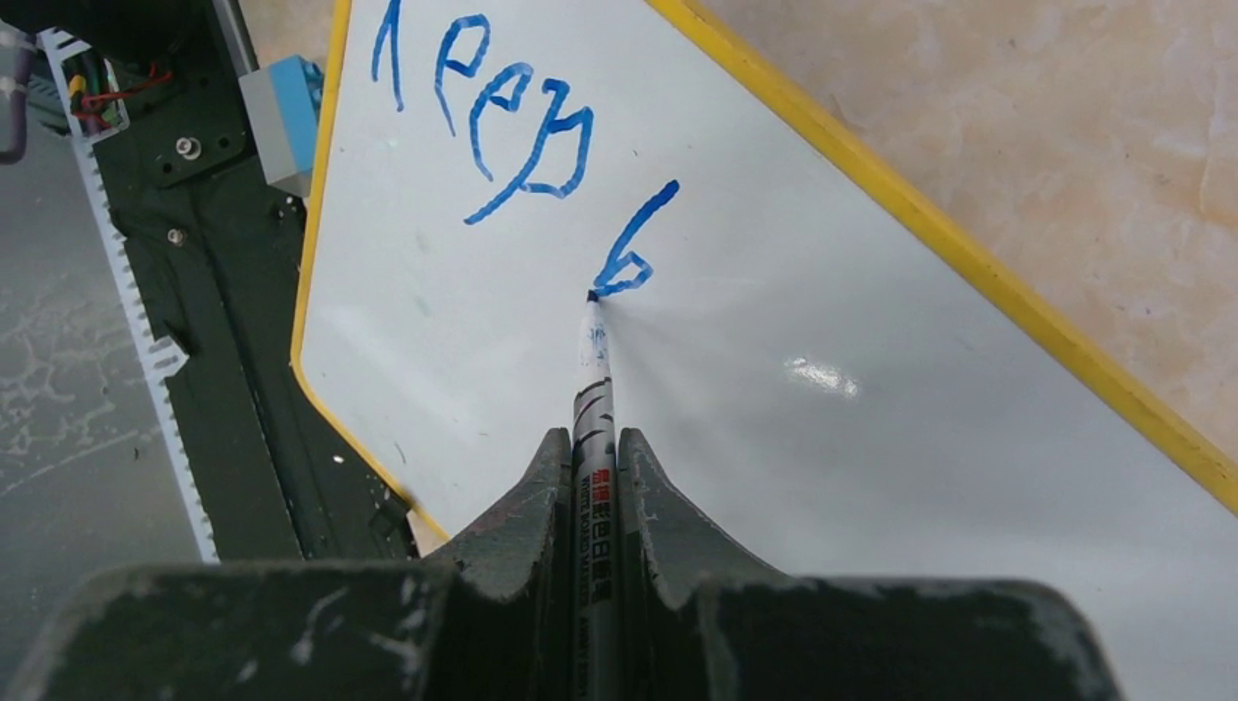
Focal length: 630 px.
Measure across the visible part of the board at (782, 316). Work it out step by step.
Actual span ≈ 27.1 cm
Edge pixels: (311, 212), (1153, 398)
Span in the image = sqrt((1153 - 311)^2 + (398 - 212)^2) = 862 px
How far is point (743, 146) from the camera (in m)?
0.147
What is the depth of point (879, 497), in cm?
17.3
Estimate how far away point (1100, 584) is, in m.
0.151
